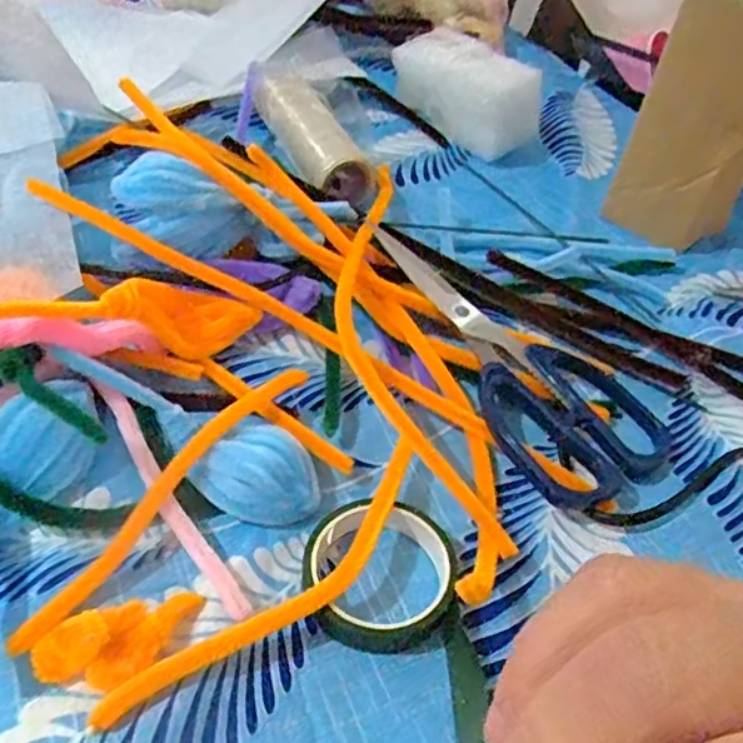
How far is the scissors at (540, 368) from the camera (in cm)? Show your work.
Edge pixels: (379, 227), (637, 482)
Actual size across the view ~ 16.9 cm
Size in the image = sqrt((637 - 379)**2 + (482 - 227)**2) = 363 px
Focal length ~ 720 px
Distance = focal length * actual size / size in the image = 720 * 16.9 / 363 = 33.5 cm
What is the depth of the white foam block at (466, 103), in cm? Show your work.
Edge pixels: (391, 56), (538, 128)
Actual size across the view ~ 11.1 cm
Size in the image = sqrt((538 - 391)**2 + (128 - 56)**2) = 164 px
Distance = focal length * actual size / size in the image = 720 * 11.1 / 164 = 48.7 cm
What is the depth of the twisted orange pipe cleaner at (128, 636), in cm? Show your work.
Edge pixels: (39, 680), (203, 598)
Actual size across the view ~ 5.8 cm
Size in the image = sqrt((203 - 39)**2 + (680 - 598)**2) = 183 px
Distance = focal length * actual size / size in the image = 720 * 5.8 / 183 = 22.8 cm
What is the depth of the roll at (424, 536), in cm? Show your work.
Edge pixels: (301, 576), (457, 576)
Actual size across the view ~ 5.5 cm
Size in the image = 457 - 301 = 156 px
Distance = focal length * actual size / size in the image = 720 * 5.5 / 156 = 25.4 cm
